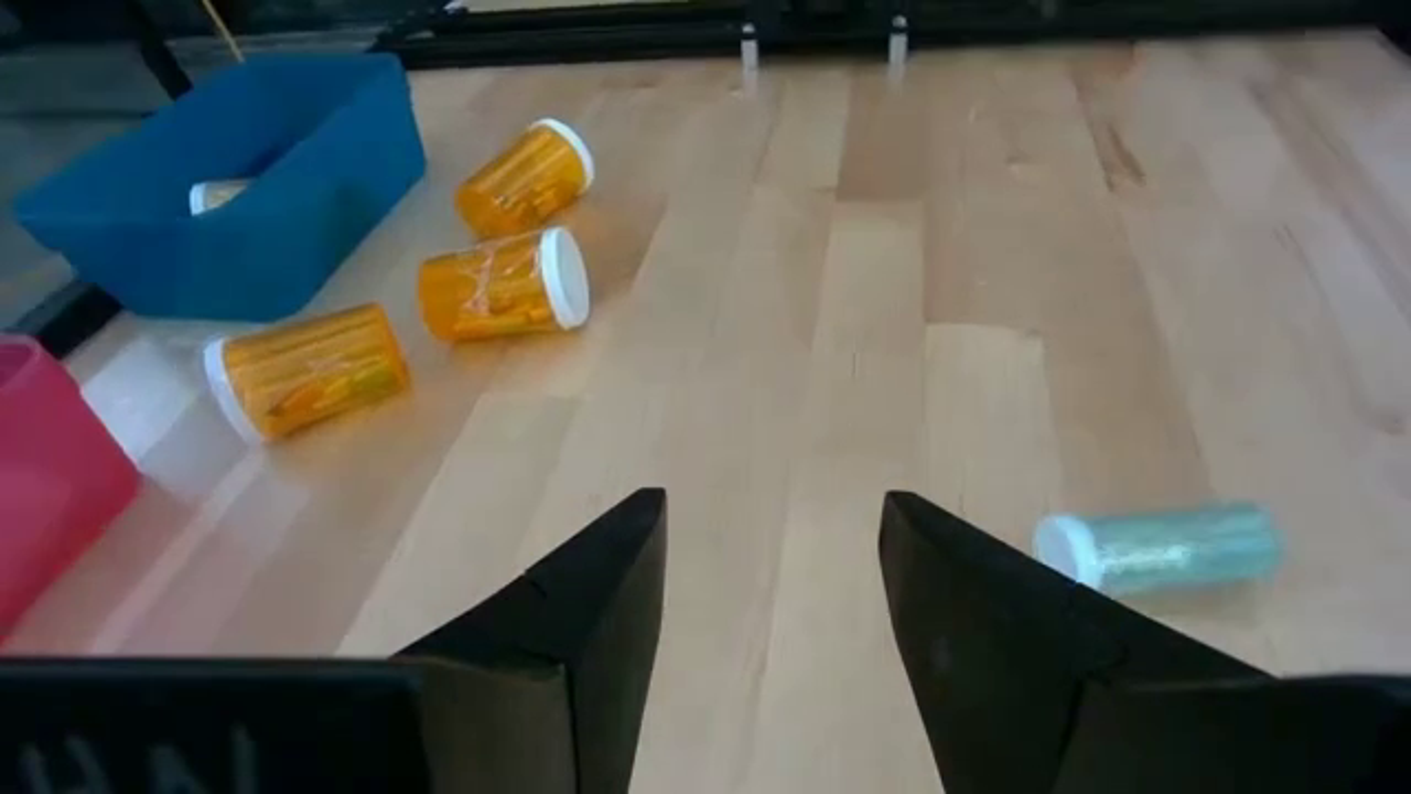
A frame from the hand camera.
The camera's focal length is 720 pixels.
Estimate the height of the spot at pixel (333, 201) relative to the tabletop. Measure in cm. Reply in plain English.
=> Its height is 3.7 centimeters.
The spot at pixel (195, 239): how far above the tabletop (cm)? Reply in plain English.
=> Its height is 5.5 centimeters.
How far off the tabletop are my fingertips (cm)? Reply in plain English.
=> The tips are 12.3 centimeters up.
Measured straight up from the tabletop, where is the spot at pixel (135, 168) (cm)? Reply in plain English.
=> It's 5.7 centimeters up.
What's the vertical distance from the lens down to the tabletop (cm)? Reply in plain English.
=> It's 21.5 centimeters up.
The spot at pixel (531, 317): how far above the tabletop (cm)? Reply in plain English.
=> It's 2.0 centimeters up.
